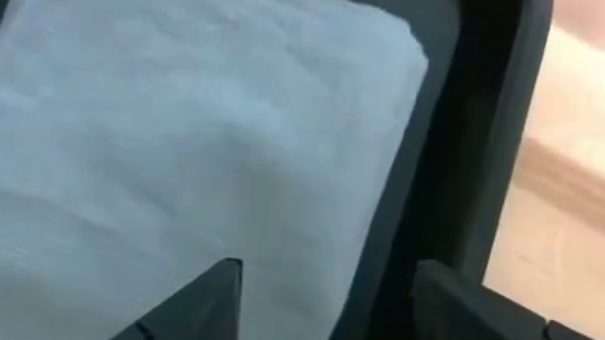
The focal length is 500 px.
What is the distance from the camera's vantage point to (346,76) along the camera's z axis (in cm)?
15.4

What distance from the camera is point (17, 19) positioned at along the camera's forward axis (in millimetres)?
150

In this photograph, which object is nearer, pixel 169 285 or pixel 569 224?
pixel 169 285

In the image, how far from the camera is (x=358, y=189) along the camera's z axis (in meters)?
0.144

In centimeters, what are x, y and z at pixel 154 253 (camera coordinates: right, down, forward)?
(-4.1, 2.3, 13.6)

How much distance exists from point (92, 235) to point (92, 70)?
49 millimetres

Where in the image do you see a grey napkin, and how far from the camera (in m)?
[172,144], 0.143 m

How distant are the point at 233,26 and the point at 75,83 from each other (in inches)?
1.96

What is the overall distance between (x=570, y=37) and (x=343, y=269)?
0.123 m

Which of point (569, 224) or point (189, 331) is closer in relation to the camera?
point (189, 331)

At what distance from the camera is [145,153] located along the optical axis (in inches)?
5.56

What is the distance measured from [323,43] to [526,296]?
10.3 centimetres

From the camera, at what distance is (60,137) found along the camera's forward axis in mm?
140

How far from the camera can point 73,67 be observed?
0.480ft

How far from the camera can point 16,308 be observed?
12.5cm

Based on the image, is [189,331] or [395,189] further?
[395,189]

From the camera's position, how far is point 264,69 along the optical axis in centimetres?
15.3

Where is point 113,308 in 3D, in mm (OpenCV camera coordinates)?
(-51, 37, 129)
